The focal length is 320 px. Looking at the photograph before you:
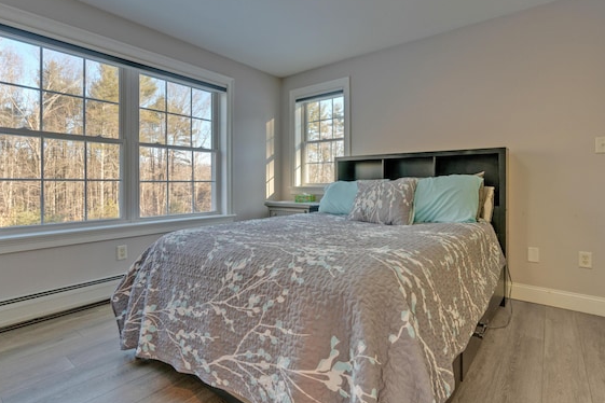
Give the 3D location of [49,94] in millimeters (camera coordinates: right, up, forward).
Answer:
(-1944, 824, 2370)

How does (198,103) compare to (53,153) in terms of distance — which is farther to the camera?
(198,103)

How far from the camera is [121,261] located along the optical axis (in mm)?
2756

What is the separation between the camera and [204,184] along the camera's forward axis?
355cm

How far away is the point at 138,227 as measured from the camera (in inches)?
112

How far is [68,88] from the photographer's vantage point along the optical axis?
97.1 inches

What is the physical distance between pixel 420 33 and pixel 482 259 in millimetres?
2203

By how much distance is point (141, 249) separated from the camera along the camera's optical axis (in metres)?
2.91

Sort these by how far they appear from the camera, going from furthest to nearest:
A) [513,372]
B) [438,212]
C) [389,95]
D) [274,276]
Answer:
1. [389,95]
2. [438,212]
3. [513,372]
4. [274,276]

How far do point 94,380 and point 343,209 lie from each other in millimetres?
2026

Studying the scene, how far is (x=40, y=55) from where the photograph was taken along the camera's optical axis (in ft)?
7.61

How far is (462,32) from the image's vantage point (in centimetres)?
288

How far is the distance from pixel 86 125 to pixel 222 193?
148cm

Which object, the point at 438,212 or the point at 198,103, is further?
the point at 198,103

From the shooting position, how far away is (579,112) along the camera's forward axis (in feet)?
7.93

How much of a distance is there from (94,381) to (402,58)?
3525mm

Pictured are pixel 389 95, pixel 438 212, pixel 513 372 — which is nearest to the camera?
pixel 513 372

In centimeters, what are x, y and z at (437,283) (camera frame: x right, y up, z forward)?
(52, -32, 125)

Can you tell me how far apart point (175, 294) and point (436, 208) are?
1.85 meters

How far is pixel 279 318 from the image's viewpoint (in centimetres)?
113

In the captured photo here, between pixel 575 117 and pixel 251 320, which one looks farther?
pixel 575 117

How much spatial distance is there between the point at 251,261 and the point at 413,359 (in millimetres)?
676

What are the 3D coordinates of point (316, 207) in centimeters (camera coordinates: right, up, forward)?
(15, -6, 346)
